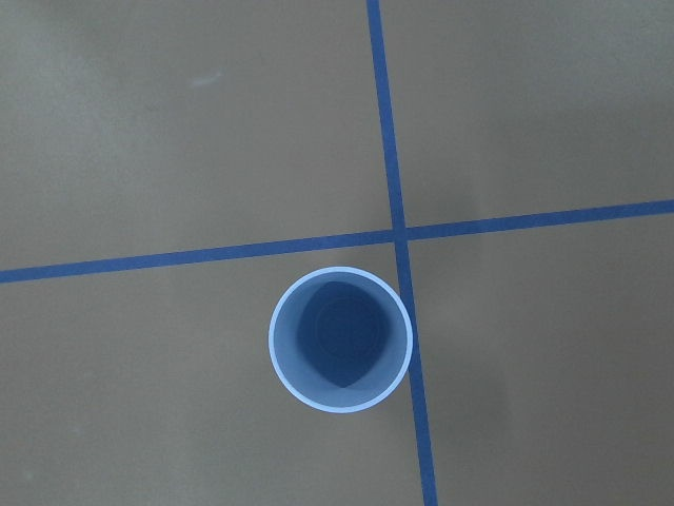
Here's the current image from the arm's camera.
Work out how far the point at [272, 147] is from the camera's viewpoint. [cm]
The point at [272, 147] sits about 39.0 centimeters away.

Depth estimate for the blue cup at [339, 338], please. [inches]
Its depth is about 14.6 inches.

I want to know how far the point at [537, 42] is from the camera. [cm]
Estimated at 38.5 centimeters.

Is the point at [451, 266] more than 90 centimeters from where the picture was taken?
Nope

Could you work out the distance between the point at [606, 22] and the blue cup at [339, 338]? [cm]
32.4 centimeters or so.

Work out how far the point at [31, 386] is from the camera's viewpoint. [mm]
About 384 millimeters.

